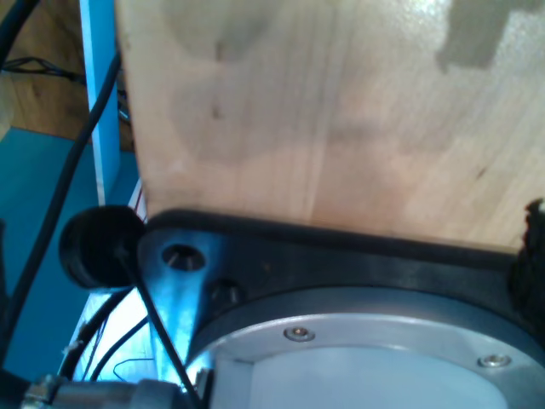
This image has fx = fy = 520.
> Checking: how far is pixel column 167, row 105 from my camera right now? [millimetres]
104 mm
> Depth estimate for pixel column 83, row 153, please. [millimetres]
1337 mm
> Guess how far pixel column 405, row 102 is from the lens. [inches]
3.9 in
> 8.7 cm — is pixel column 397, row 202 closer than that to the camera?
no
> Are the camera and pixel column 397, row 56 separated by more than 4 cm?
yes
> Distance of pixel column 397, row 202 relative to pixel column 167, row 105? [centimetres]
5.5 cm
